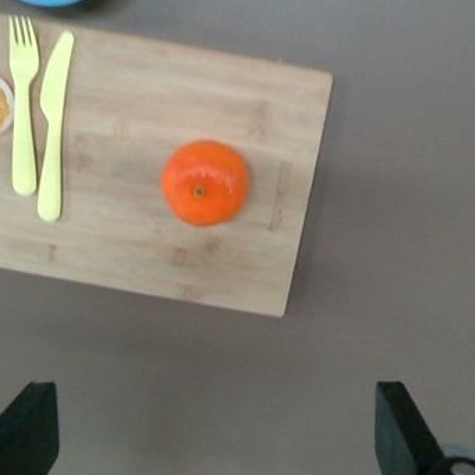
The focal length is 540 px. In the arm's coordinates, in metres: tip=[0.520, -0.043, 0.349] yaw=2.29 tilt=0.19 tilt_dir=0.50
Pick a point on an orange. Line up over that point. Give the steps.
Orange: at (206, 173)
Spot straight below the gripper: (255, 156)
Gap right in the image ≈ -0.039 m
Gap up in the image ≈ -0.002 m
Image right, in the arm's axes = (cos(yaw), sin(yaw)) = (cos(2.29), sin(2.29)) = (-0.659, 0.752)
Image up, in the arm's axes = (-sin(yaw), cos(yaw)) = (-0.752, -0.659)
Move = gap right × image right + gap up × image up = -0.039 × (-0.659, 0.752) + (-0.002) × (-0.752, -0.659) = (0.027, -0.028) m
Target = tip + move = (0.520, -0.043) + (0.027, -0.028) = (0.547, -0.071) m
Distance to move = √(0.027² + (-0.028)²) = 0.039 m
Lined up already (within 0.02 m)? 0.039 ≥ 0.02, so no
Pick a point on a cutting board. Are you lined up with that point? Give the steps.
Cutting board: at (144, 96)
Spot straight below the gripper: (255, 156)
Gap right in the image ≈ -0.099 m
Gap up in the image ≈ 0.056 m
Image right, in the arm's axes = (cos(yaw), sin(yaw)) = (cos(2.29), sin(2.29)) = (-0.659, 0.752)
Image up, in the arm's axes = (-sin(yaw), cos(yaw)) = (-0.752, -0.659)
Move = gap right × image right + gap up × image up = -0.099 × (-0.659, 0.752) + 0.056 × (-0.752, -0.659) = (0.023, -0.111) m
Target = tip + move = (0.520, -0.043) + (0.023, -0.111) = (0.543, -0.154) m
Distance to move = √(0.023² + (-0.111)²) = 0.113 m
Lined up (within 0.02 m)? 0.113 ≥ 0.02, so no
